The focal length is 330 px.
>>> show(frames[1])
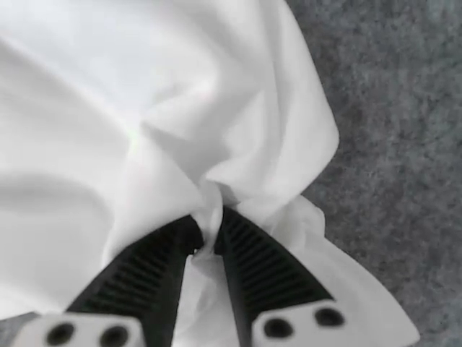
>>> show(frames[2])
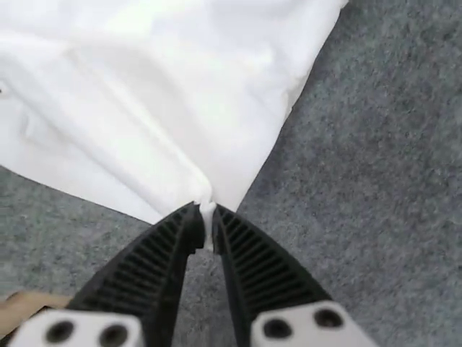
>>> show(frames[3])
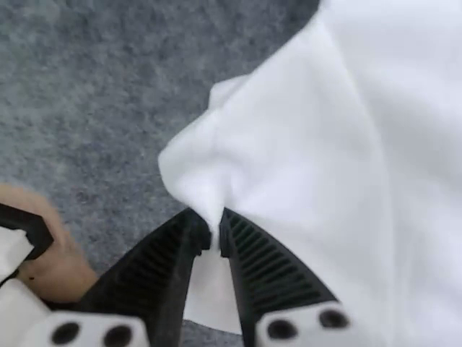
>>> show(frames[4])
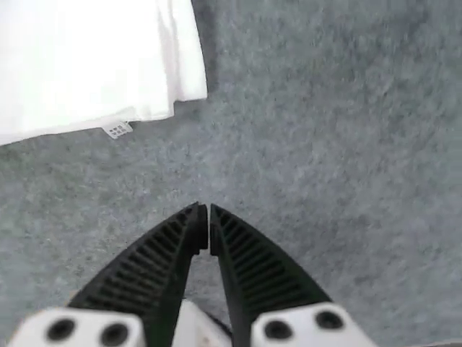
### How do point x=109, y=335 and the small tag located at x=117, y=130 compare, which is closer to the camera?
point x=109, y=335

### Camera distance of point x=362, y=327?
0.247 m

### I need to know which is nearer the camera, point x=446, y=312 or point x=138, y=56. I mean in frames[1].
point x=138, y=56

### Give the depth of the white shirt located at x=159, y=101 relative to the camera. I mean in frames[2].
0.159 m

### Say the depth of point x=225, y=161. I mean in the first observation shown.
0.113 m

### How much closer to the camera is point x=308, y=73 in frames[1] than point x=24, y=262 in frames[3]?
0.037 m

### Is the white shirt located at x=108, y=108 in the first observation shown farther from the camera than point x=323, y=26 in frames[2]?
no

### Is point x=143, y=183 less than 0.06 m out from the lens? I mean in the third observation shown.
no

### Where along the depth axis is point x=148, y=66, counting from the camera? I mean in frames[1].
0.106 m

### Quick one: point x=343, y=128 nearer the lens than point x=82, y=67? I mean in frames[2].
no

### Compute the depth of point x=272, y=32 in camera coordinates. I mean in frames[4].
0.188 m

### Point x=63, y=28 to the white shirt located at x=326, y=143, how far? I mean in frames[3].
0.089 m

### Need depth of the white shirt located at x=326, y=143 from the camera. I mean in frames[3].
0.112 m

